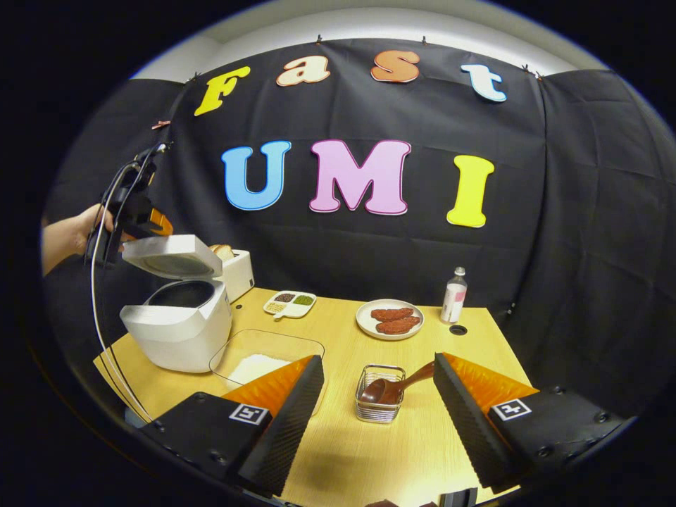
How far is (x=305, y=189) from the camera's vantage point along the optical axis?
79.8 centimetres

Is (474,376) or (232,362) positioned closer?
(474,376)

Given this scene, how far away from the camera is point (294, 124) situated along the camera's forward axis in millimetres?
733

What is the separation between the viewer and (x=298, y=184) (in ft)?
2.617

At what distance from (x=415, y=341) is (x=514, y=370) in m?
0.275

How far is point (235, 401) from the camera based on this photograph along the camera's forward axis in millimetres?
77

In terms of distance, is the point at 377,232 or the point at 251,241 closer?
the point at 377,232

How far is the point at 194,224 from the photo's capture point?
865 mm

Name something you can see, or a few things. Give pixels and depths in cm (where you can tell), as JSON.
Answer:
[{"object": "white rice cooker", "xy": [178, 328]}, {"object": "wire chopstick holder", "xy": [379, 410]}, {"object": "small bottle", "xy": [454, 295], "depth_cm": 55.3}, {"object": "divided dish", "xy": [291, 302], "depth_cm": 74.0}, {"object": "cable", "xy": [96, 317]}]

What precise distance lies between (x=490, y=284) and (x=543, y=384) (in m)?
0.580

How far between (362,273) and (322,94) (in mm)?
838

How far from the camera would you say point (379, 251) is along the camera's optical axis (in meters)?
0.815

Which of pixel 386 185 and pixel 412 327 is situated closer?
pixel 412 327

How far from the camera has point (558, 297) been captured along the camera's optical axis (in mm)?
520

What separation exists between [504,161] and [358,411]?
0.982 meters

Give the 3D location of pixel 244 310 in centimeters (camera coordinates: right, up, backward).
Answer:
(-32.7, -21.4, -70.7)

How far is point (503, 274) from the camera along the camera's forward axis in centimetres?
74.1

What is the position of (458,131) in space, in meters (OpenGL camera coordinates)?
(0.417, 0.524, -0.630)
